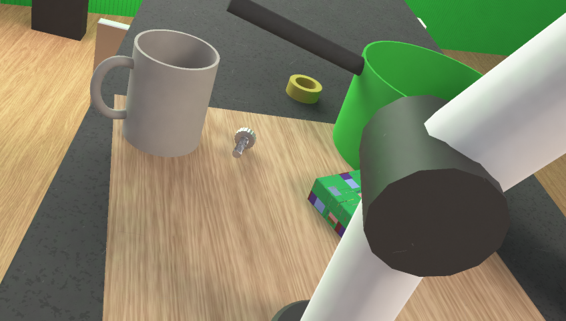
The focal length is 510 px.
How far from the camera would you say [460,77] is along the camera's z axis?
693 millimetres

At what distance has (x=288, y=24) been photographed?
0.561m

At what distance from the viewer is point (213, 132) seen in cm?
58.5

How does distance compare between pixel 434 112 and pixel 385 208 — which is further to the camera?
pixel 434 112

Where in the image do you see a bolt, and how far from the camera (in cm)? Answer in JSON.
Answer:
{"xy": [243, 141], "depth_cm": 56.0}

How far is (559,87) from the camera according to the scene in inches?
8.29

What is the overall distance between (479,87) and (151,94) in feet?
1.080

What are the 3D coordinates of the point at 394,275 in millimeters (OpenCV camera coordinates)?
(60, 62, 273)

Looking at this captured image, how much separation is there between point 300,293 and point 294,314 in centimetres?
6.5

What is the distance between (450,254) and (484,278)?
12.15 inches

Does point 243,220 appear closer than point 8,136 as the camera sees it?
Yes

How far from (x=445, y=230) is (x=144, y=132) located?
0.349 m

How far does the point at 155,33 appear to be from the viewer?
20.37 inches

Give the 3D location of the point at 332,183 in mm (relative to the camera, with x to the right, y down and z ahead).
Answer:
(51, 24, 521)

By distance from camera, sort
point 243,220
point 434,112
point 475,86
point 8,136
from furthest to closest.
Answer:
point 8,136 > point 243,220 > point 434,112 > point 475,86

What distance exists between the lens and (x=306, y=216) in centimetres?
51.4

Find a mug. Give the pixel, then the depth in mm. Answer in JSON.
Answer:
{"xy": [162, 91], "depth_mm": 478}

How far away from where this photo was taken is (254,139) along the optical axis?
22.40 inches

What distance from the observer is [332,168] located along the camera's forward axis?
1.963ft
